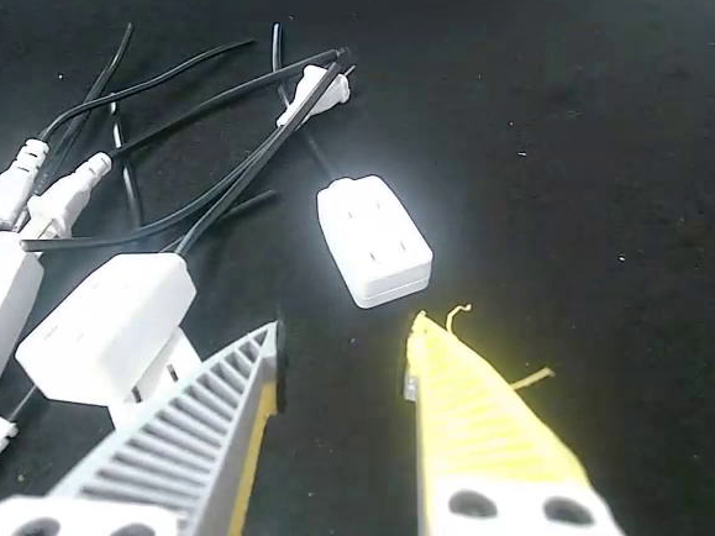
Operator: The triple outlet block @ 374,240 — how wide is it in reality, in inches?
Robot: 1.3 inches
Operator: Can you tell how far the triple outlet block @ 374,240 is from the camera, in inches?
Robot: 8.1 inches
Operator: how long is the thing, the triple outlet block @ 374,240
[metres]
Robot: 0.053 metres
